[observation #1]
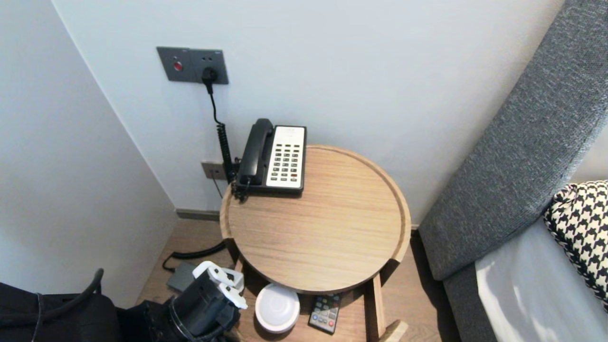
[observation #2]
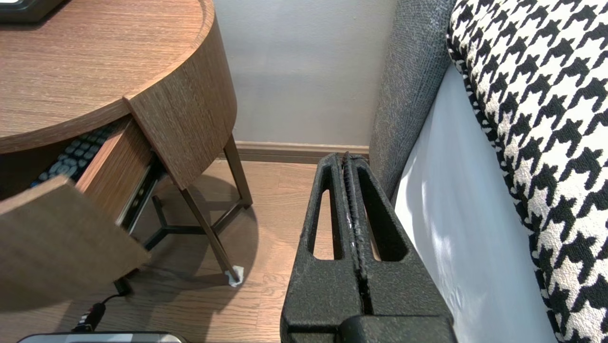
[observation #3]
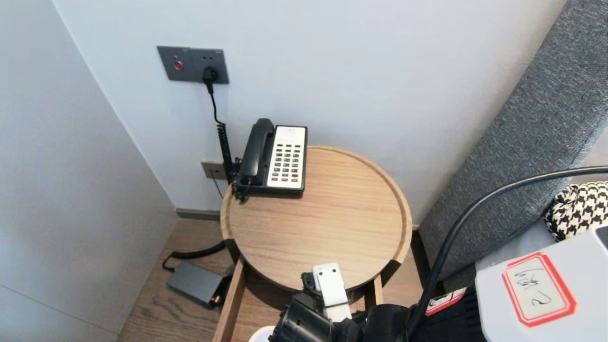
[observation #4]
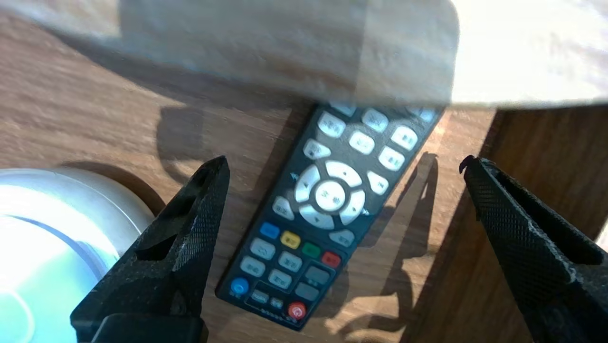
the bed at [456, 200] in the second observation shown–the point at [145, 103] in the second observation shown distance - 302mm
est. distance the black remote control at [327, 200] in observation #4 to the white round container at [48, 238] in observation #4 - 100mm
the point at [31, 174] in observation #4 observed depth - 105mm
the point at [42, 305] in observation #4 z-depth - 104mm
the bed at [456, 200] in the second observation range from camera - 278mm
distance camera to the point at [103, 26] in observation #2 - 377mm
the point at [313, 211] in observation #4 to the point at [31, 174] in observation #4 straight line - 103mm
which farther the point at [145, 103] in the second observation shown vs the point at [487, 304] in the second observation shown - the point at [145, 103] in the second observation shown
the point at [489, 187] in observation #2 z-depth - 227mm
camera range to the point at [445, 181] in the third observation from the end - 303mm
